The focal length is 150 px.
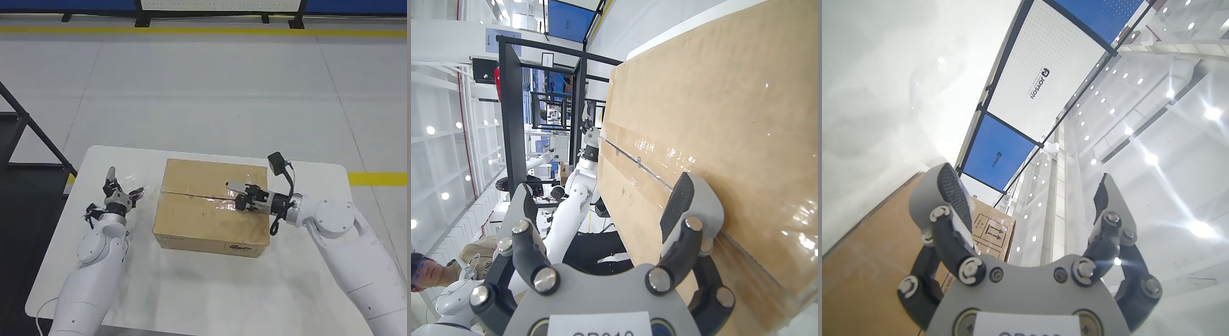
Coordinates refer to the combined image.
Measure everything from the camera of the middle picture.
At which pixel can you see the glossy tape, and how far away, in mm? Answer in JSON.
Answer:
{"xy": [634, 158], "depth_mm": 201}

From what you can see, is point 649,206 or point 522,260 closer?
point 522,260

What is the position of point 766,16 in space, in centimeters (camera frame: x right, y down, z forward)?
(7.9, -7.7, 6.7)

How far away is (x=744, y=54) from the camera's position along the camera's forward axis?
0.265 ft

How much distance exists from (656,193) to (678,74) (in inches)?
4.40

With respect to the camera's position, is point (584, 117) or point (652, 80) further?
point (584, 117)

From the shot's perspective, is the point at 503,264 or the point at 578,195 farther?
the point at 578,195

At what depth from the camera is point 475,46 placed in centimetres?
209.5

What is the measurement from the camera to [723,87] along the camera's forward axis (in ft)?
0.31

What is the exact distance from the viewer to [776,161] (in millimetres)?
71

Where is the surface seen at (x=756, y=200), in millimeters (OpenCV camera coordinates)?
(77, 20, 80)

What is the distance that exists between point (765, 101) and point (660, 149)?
0.289 feet

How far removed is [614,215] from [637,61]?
226 millimetres

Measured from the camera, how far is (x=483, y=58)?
7.181 feet

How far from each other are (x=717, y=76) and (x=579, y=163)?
389 mm

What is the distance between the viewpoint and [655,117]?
0.16 meters

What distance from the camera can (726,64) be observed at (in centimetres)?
9.1

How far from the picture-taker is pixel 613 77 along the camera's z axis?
25.6 centimetres
